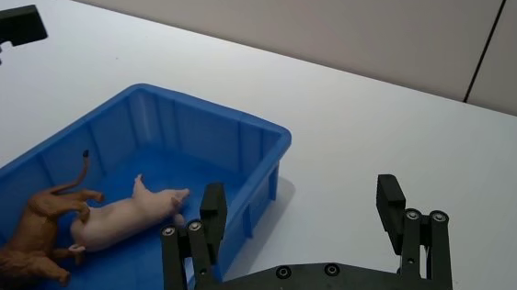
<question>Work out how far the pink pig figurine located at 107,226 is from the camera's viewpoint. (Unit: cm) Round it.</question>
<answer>The pink pig figurine located at 107,226 sits about 28 centimetres away.</answer>
